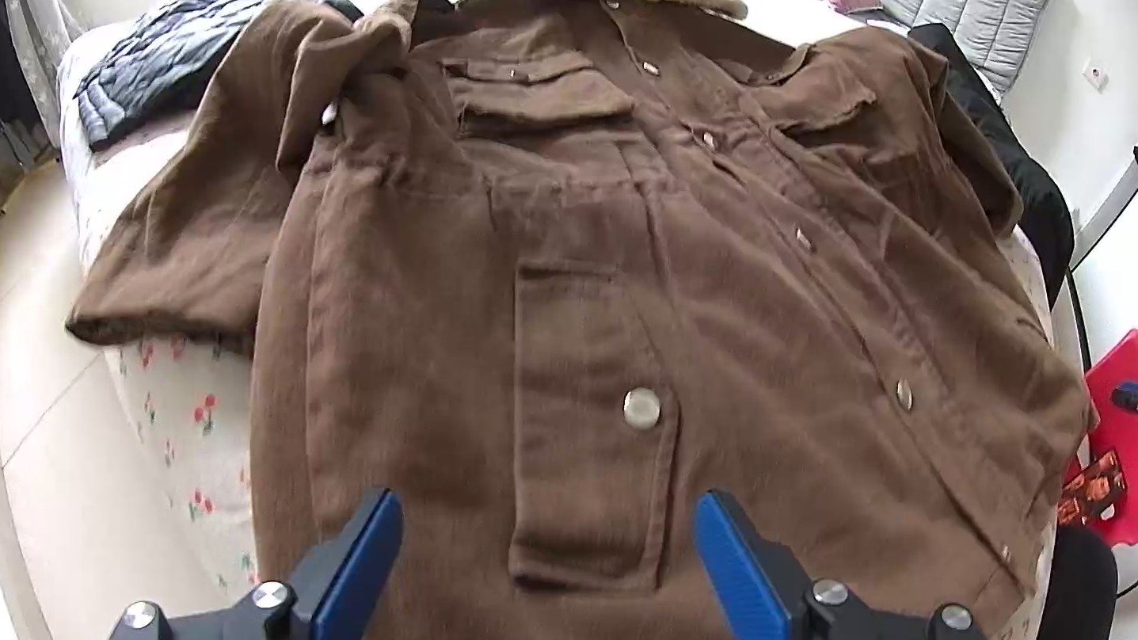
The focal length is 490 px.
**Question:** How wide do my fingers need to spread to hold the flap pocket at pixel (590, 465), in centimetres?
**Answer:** 6.0 cm

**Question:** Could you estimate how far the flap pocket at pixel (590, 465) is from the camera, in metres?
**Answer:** 0.165 m

